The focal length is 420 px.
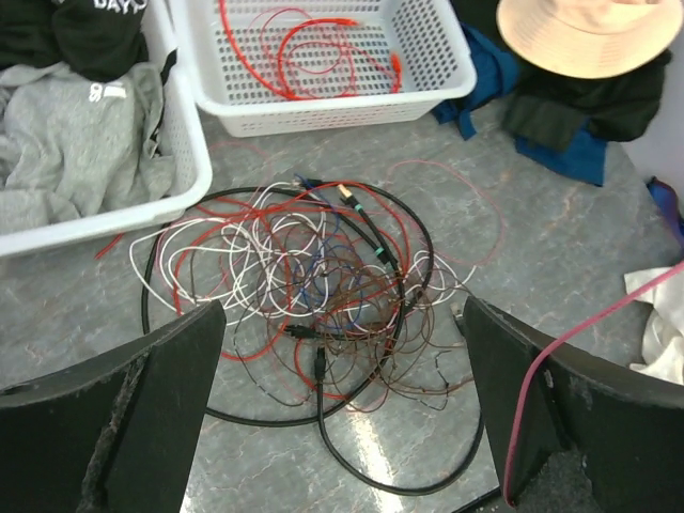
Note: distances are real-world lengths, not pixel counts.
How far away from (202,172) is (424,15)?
0.404 meters

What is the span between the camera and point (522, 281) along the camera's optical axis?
1.906ft

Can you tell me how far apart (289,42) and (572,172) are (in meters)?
0.476

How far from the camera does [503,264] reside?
1.910 feet

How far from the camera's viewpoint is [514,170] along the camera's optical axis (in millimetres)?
643

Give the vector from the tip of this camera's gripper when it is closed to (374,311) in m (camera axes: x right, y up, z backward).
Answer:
(0.033, -0.046, -0.358)

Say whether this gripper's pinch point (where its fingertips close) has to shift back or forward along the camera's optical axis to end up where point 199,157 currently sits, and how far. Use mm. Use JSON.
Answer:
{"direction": "forward", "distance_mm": 252}

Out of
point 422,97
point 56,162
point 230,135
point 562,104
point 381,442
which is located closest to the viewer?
point 56,162

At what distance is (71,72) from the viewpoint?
16.38 inches

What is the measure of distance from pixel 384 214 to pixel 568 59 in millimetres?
347

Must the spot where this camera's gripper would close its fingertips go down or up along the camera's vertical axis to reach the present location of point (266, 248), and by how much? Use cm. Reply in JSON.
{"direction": "up", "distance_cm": 3.0}

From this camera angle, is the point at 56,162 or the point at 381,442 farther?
the point at 381,442

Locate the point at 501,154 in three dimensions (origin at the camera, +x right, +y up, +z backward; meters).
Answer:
(0.238, 0.161, -0.647)

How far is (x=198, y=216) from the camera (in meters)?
0.498

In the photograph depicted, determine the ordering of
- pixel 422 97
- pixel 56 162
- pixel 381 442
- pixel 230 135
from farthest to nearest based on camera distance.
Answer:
pixel 230 135 > pixel 422 97 > pixel 381 442 > pixel 56 162

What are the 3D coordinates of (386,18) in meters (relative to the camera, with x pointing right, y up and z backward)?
(0.060, 0.375, -0.651)

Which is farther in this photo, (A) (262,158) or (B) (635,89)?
(B) (635,89)

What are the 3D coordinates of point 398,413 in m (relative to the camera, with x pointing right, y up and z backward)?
(0.057, -0.179, -0.480)

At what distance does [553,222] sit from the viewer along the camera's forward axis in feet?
2.063

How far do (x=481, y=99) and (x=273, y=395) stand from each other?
0.497 metres

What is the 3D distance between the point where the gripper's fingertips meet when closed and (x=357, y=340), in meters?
0.347

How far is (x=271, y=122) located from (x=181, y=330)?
0.432 meters

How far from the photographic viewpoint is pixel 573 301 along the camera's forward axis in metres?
0.590

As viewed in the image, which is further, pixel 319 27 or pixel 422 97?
pixel 319 27

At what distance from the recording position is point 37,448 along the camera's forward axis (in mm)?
60

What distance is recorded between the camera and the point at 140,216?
1.213ft

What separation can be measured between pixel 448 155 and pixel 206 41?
37.0cm
